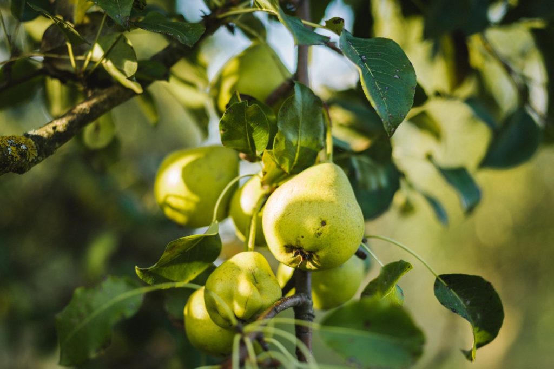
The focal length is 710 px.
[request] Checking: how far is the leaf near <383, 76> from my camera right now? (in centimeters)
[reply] about 44.7 cm
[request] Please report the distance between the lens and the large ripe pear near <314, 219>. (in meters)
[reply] about 0.429 m
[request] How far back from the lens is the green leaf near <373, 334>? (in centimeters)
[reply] about 37.3 cm
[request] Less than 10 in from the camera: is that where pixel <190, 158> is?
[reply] no
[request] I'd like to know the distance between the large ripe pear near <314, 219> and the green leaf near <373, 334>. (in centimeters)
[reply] about 8.5 cm
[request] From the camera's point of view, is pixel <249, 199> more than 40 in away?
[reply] no
